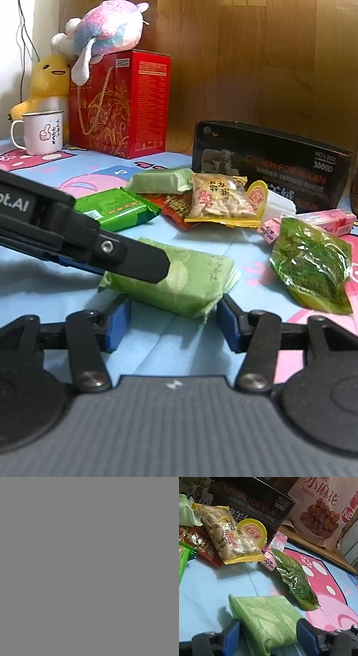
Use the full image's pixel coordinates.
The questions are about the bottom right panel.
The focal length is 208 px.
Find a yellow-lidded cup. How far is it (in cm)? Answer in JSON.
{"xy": [253, 529], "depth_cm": 25.9}
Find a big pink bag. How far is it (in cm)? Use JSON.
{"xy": [328, 495], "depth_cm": 46.9}
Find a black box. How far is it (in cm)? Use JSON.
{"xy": [225, 490], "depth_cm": 28.0}
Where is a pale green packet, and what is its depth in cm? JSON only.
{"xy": [269, 623], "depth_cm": 16.5}
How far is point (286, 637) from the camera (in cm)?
16.5
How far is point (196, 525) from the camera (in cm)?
20.8
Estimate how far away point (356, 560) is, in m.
0.756
